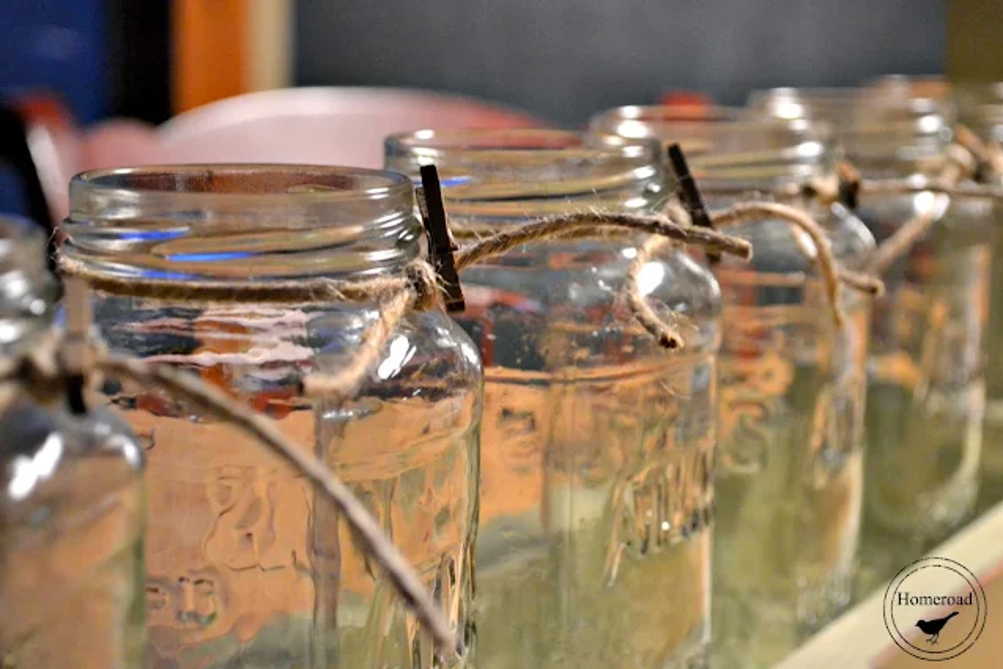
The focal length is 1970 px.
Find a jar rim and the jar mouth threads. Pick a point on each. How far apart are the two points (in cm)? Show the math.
Jar rim: at (243, 183), depth: about 42.1 cm
Jar mouth threads: at (240, 222), depth: about 38.7 cm
Difference across the image: about 1.1 cm
Depth difference = 42.1 - 38.7 = 3.4 cm
Total distance = sqrt(difference across the image^2 + depth difference^2) = sqrt(1.1^2 + 3.4^2) = 3.6 cm
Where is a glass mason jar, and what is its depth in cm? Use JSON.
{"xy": [917, 326], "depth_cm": 65.5}
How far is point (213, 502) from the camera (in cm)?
40.6
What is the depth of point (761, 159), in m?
0.535
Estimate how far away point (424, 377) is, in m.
0.419
